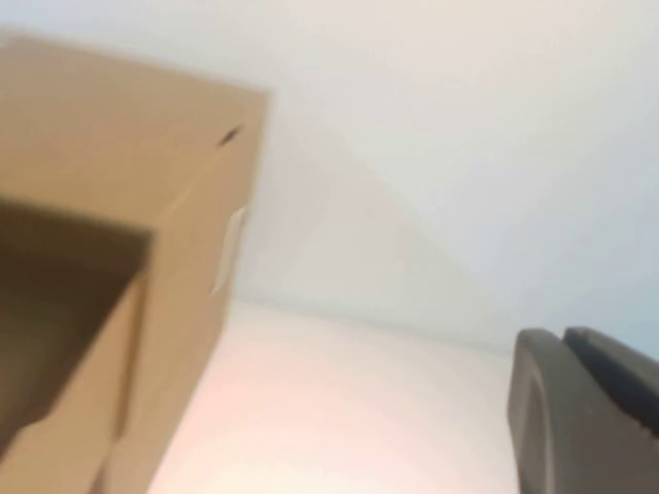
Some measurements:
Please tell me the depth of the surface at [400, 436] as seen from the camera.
638 mm

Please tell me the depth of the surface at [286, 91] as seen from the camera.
636 mm

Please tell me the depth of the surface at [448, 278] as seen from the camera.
749 mm

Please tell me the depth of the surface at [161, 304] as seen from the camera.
367 mm

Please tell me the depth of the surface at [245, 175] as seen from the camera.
572 mm

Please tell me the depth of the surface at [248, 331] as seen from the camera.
746 mm

